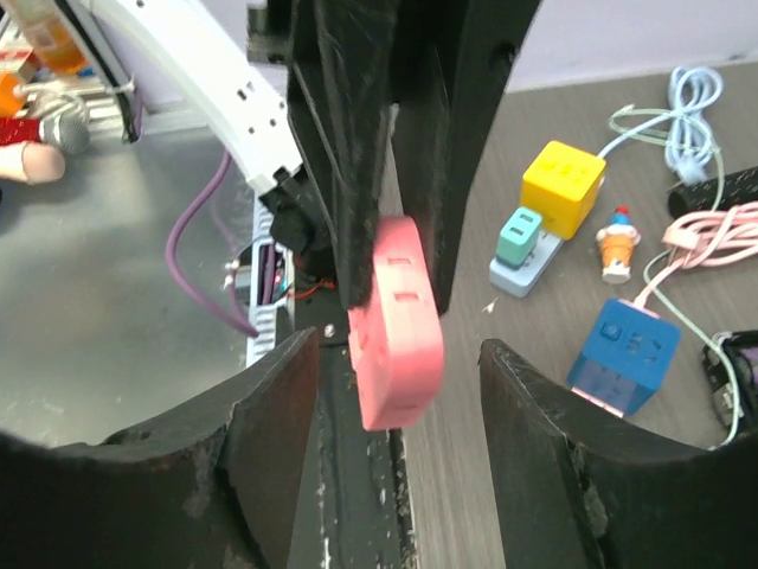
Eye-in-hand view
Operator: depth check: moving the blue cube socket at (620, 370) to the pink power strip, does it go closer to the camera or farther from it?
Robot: closer
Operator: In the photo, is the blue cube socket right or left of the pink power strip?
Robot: right
